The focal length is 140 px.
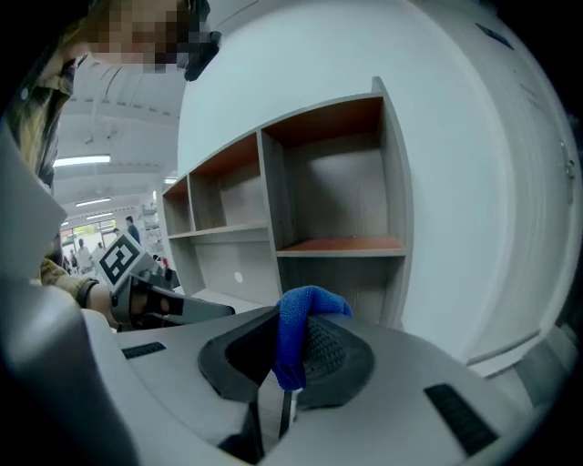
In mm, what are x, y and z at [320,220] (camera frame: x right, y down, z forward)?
(79, -35, 378)

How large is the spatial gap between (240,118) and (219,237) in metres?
0.487

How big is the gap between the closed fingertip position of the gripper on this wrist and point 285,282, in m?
0.218

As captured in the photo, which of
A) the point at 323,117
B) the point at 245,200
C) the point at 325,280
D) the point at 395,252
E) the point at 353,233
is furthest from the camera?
the point at 245,200

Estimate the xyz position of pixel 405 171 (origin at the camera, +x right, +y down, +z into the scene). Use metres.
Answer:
(0.178, -0.097, 0.168)

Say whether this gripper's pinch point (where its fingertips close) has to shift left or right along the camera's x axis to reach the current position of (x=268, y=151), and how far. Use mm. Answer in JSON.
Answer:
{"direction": "left", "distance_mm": 45}

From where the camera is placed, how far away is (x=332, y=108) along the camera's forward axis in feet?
0.668

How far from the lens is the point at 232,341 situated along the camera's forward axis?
0.176 feet

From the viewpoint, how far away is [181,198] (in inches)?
23.99

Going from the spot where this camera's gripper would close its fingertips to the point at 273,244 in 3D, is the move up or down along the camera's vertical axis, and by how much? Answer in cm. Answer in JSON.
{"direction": "up", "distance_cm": 3.0}

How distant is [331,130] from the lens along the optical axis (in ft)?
0.919

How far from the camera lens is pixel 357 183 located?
0.320 metres

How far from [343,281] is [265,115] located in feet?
1.968

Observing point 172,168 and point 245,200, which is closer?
point 245,200

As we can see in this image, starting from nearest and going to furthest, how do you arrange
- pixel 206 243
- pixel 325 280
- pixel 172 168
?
pixel 325 280
pixel 206 243
pixel 172 168

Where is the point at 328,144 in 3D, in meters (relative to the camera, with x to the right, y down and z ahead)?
(0.098, -0.240, 0.326)

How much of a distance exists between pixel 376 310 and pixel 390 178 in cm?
37.1

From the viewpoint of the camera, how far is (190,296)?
621 millimetres

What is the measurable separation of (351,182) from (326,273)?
0.872 ft

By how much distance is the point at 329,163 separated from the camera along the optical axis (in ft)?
1.106

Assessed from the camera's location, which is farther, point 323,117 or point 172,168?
point 172,168

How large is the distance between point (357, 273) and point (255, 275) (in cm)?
36.9

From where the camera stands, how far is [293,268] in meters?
0.361

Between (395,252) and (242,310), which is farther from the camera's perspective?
(242,310)

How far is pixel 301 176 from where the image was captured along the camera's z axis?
0.374 meters

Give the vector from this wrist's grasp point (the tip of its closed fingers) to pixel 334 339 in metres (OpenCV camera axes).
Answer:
(0.030, 0.005, -0.045)

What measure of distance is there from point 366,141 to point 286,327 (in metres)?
0.409
